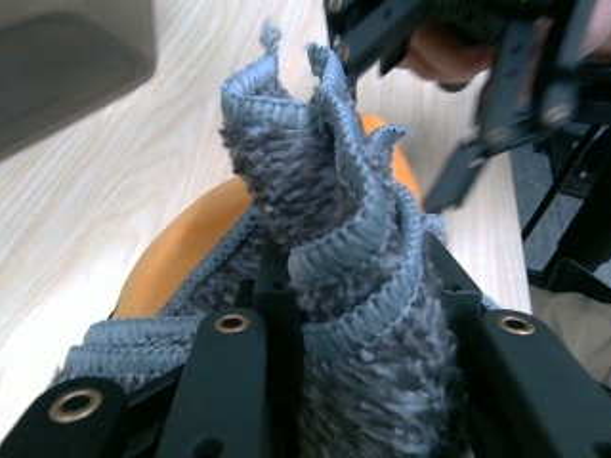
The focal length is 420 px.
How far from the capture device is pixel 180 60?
33.0cm

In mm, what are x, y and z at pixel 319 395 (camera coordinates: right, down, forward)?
(3, 29, 73)

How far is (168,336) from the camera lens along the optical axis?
0.09 m

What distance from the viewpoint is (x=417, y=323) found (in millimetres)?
69

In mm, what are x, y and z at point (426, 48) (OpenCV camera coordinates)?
(61, -91, 207)

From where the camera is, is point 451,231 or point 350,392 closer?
point 350,392

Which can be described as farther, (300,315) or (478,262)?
(478,262)

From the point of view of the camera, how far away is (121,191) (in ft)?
0.82

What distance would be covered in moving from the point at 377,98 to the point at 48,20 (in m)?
0.25

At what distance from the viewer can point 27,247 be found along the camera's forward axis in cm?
22.3

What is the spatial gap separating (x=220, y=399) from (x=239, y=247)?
0.06 metres

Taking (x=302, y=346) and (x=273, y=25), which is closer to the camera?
(x=302, y=346)

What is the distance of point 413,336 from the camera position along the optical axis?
0.07 metres

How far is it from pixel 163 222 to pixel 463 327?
0.20 metres

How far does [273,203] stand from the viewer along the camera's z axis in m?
0.09

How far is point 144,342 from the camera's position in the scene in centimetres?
8.5
